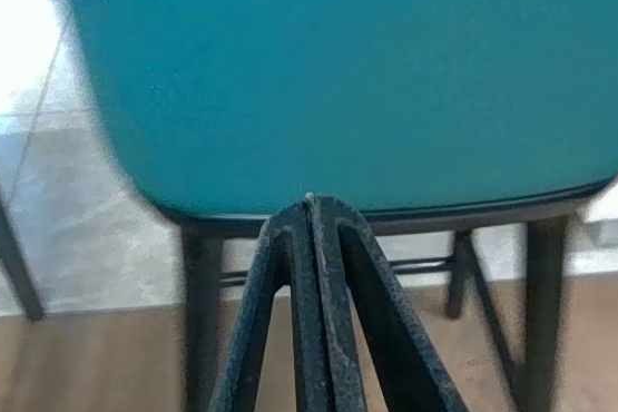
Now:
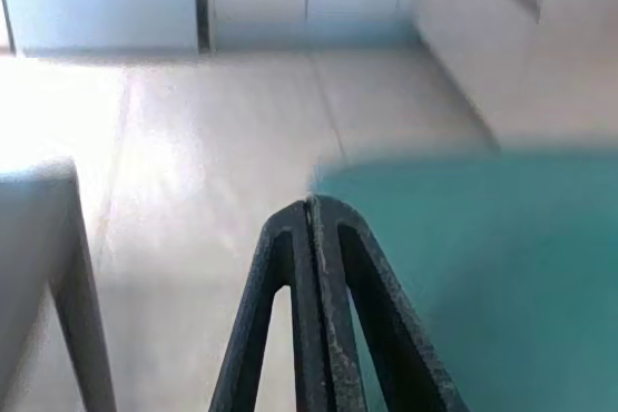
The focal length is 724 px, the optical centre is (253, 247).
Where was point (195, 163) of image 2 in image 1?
hidden
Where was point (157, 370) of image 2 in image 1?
[81, 207]
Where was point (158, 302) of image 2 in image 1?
[89, 150]
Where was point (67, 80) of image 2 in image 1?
out of view
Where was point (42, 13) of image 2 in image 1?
out of view
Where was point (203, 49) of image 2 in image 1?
out of view
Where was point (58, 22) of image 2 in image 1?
out of view
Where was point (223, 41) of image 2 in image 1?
out of view
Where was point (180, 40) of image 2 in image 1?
out of view
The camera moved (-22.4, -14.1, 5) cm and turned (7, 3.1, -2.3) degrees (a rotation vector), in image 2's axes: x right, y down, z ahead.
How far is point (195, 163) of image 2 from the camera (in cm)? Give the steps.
Same point in image 1: hidden, so can't triangulate
Estimated depth: about 184.3 cm
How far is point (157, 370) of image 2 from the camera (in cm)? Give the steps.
Same point in image 1: (81, 207)
Lens distortion: small
Corrected for the turn = (81, 207) rotated by (-7, -3.1, 2.3) degrees = (39, 288)
Parallax in x = 39 - 157 = -118 px
Pixels from centre = 39 - 253 = -214 px
Depth = (focal length * move right - pixels from centre * move ahead) / parallax = (724 * (-22.4) - (-214) * 5) / (-118) = (-16217.6 - (-1070)) / (-118) = -15147.6 / (-118) = 128.4 cm
